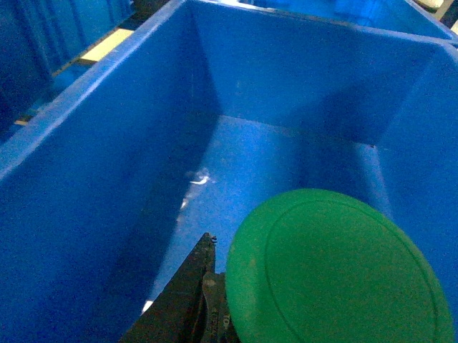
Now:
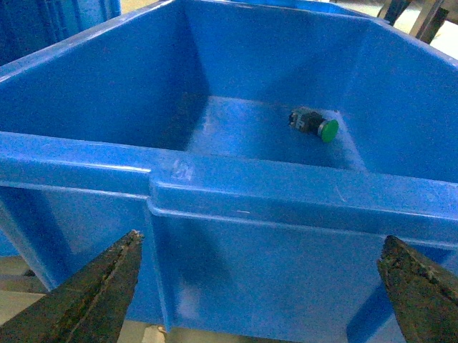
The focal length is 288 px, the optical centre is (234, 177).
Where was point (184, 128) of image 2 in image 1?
[184, 171]
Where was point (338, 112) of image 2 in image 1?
[374, 147]
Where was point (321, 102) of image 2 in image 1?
[356, 134]
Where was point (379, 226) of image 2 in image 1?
out of view
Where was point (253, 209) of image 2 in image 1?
out of view
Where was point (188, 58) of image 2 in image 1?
[196, 71]
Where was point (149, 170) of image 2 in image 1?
out of view
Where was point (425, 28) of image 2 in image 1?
out of view
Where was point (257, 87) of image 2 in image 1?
[279, 110]
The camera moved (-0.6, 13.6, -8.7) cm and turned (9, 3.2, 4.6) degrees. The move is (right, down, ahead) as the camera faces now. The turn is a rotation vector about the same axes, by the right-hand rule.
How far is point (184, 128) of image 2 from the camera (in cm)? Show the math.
Same point in image 1: (184, 171)
Lens distortion: small
Corrected for the turn = (184, 171) rotated by (-9, -3.2, -4.6) degrees = (168, 221)
Shift in y = 221 - 128 = 93 px
Pixels from centre = 221 - 177 = 44 px
Depth = (focal length * move down - pixels from centre * move ahead) / shift = (288 * 13.6 - 44 * (-8.7)) / 93 = (3916.8 - (-382.8)) / 93 = 4299.6 / 93 = 46.2 cm
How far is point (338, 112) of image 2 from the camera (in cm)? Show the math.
Same point in image 1: (374, 147)
Lens distortion: small
Corrected for the turn = (374, 147) rotated by (-9, -3.2, -4.6) degrees = (353, 182)
Shift in y = 182 - 112 = 70 px
Pixels from centre = 182 - 177 = 5 px
Depth = (focal length * move down - pixels from centre * move ahead) / shift = (288 * 13.6 - 5 * (-8.7)) / 70 = (3916.8 - (-43.5)) / 70 = 3960.3 / 70 = 56.6 cm
